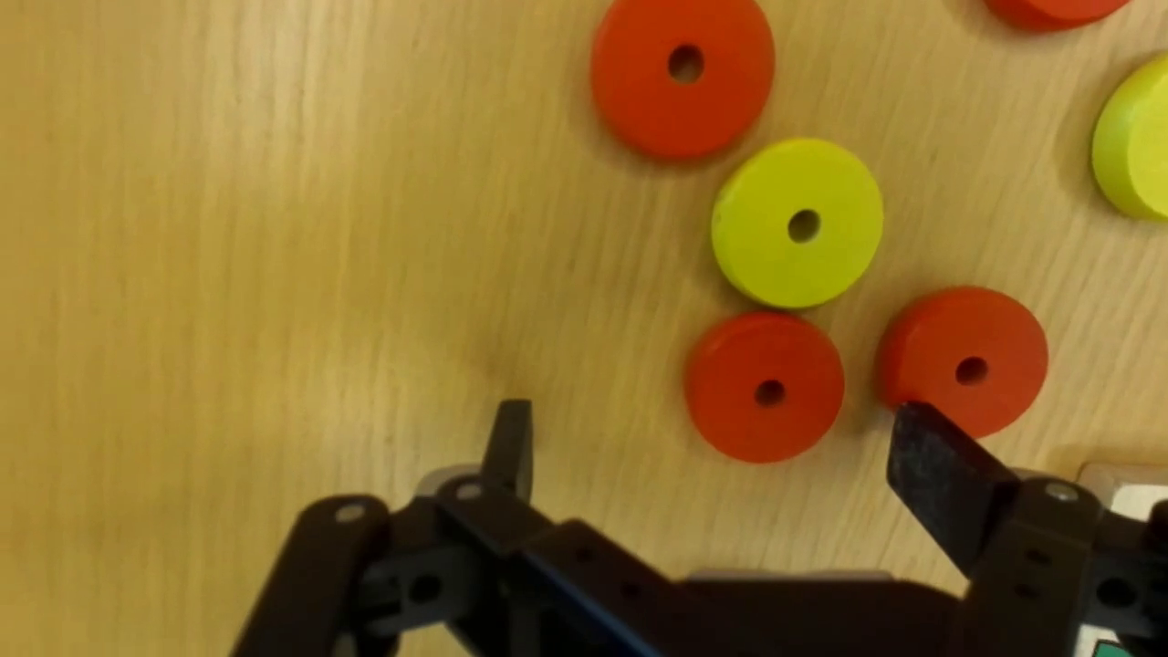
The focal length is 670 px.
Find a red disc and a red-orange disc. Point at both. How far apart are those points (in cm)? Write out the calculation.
Red disc: at (963, 348), depth ≈ 15.4 cm
Red-orange disc: at (764, 375), depth ≈ 15.4 cm
Offset in the image plane ≈ 4.6 cm
Depth offset = 15.4 - 15.4 = 0.0 cm
Straight-line distance = √(offset in the image plane² + depth offset²) = √(4.6² + 0.0²) = 4.6 cm
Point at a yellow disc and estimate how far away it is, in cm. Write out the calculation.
Pixel: (797, 229)
Edges: (735, 286), (860, 161)
Size in pixels = √((860 - 735)² + (286 - 161)²) = 177 px
Physical size ≈ 3.6 cm
Depth = focal length · physical size / size in pixels = 670 · 3.6 / 177 = 13.6 cm
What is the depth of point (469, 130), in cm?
14.3
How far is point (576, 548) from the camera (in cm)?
9.3
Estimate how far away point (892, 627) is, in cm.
8.7
